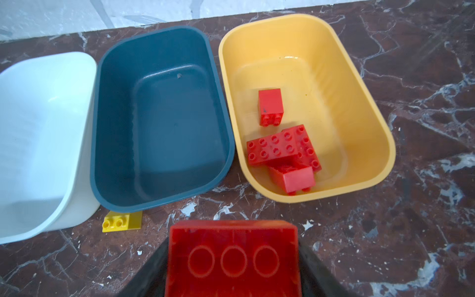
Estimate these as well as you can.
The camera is 9 inches above the countertop.
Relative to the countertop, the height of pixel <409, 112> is 0 inches.
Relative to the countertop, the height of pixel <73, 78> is 1 inch.
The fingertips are 5 inches off the countertop.
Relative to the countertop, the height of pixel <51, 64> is 2 inches.
